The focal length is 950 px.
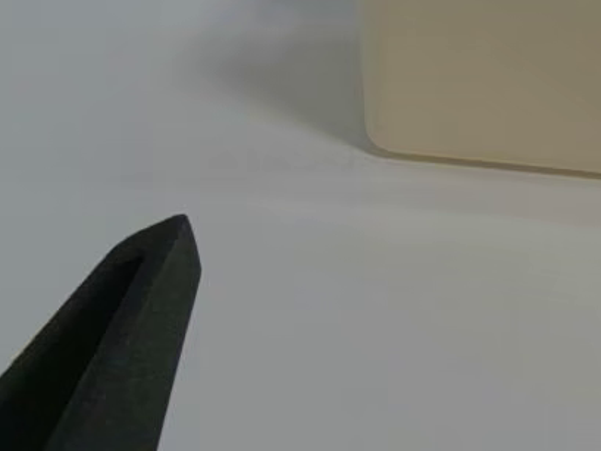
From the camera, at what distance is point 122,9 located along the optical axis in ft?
1.403

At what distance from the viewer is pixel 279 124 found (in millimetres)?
349

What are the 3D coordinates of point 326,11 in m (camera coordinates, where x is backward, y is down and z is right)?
(-0.419, -0.091, 0.013)

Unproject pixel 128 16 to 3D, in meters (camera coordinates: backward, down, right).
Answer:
(-0.422, -0.086, -0.068)

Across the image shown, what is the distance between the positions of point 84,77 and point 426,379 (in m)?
0.200

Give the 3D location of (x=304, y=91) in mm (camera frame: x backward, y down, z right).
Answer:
(-367, -50, 4)

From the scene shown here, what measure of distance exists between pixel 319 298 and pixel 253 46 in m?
0.156

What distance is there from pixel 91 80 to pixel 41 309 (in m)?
0.126

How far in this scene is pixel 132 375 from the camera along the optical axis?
102 mm

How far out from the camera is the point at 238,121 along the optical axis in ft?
1.154

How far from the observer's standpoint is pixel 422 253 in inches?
11.25

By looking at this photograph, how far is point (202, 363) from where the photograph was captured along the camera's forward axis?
25.7 centimetres

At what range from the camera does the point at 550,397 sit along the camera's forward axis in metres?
0.236

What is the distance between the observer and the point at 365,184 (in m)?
0.317

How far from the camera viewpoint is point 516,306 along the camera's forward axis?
0.264m
